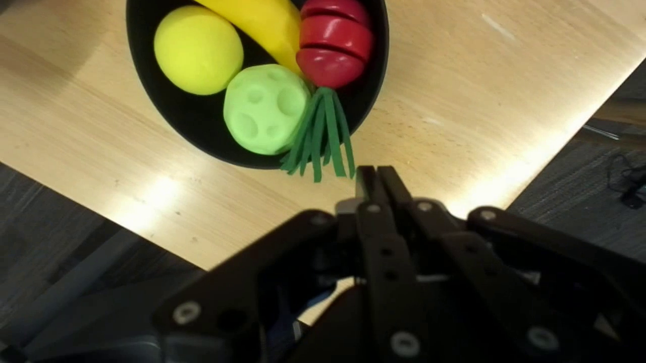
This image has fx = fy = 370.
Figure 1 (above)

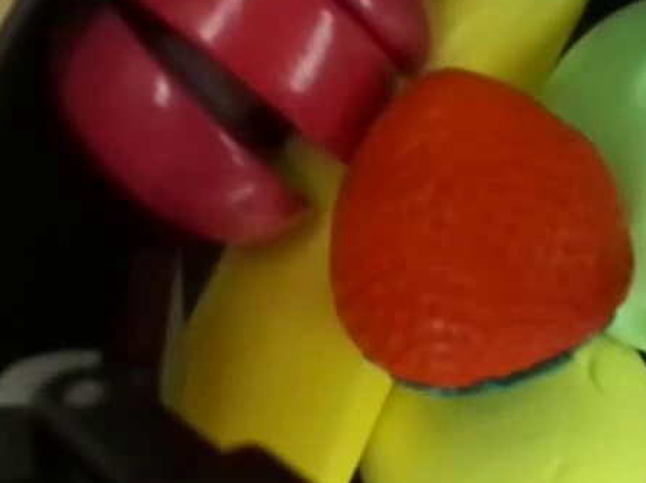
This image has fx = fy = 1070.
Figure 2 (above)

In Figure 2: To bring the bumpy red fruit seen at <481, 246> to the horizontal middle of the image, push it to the left.
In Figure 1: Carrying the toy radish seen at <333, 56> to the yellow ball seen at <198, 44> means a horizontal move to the left in the frame.
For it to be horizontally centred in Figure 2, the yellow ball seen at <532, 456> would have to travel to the left.
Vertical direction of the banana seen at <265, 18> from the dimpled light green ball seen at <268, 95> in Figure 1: up
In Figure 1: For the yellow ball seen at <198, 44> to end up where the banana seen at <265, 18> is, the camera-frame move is 0.043 m to the right, 0.020 m up and 0.006 m forward.
